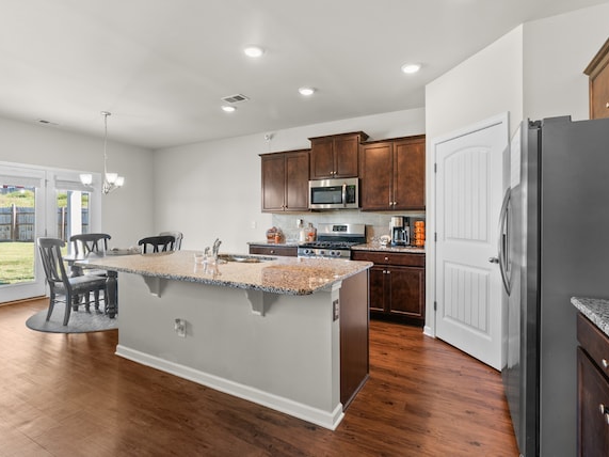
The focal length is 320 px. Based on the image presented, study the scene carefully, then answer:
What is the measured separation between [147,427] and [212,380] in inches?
20.1

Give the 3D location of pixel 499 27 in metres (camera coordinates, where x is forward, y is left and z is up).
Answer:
(2.44, -1.50, 1.55)

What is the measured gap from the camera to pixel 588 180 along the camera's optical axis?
54.7 inches

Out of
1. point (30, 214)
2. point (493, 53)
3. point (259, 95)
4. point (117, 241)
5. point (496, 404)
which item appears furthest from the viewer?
point (117, 241)

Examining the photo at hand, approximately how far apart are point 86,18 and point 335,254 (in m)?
3.21

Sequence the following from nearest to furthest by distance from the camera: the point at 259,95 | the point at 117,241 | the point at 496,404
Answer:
1. the point at 496,404
2. the point at 259,95
3. the point at 117,241

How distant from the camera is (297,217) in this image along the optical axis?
5284 millimetres

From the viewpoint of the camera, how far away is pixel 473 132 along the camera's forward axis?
284 centimetres

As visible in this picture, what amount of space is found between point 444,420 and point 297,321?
1093 millimetres

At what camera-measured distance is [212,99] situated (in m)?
4.03

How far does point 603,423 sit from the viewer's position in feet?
3.72

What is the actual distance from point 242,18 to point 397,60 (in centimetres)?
144

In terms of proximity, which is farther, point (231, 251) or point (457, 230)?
point (231, 251)

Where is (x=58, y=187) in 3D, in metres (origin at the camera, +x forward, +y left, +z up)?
(5.36, 3.97, 0.66)

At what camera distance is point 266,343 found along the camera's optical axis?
216 centimetres

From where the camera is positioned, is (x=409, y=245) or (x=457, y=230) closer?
(x=457, y=230)

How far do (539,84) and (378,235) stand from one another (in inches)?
101

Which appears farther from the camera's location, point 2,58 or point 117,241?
point 117,241

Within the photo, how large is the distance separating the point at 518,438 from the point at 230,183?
17.4 ft

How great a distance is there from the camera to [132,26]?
2489 millimetres

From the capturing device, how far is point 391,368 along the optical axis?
2.66 meters

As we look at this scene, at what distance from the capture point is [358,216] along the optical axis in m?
4.65

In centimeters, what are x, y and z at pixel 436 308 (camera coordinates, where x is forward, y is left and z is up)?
(333, -138, -83)
